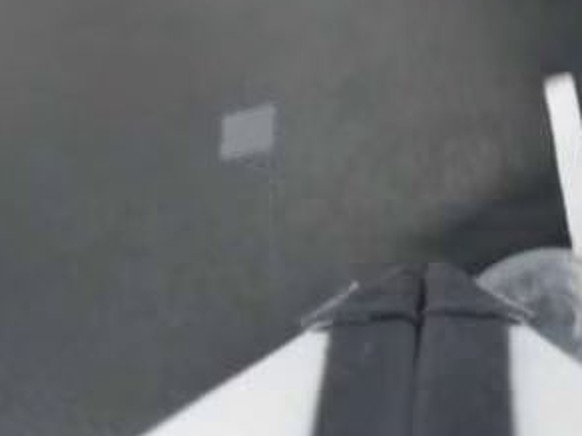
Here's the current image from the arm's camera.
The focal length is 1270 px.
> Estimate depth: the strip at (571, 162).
about 37.7 centimetres
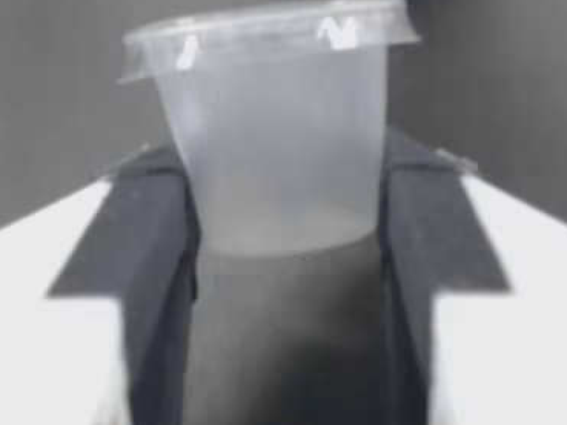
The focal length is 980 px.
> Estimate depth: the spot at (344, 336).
about 34.1 centimetres
